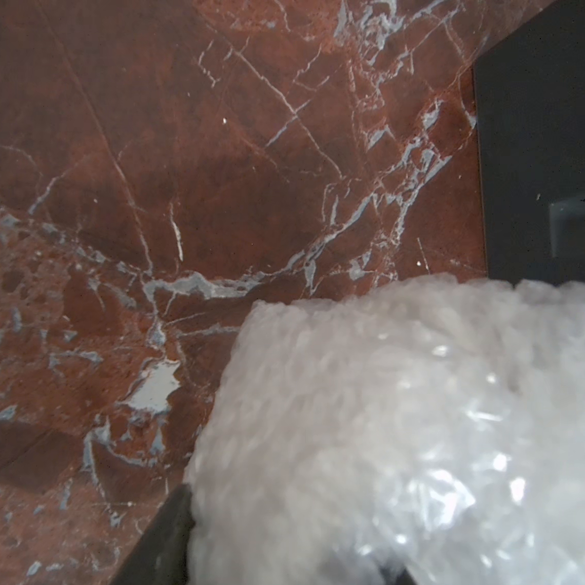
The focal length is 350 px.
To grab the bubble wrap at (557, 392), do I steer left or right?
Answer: right
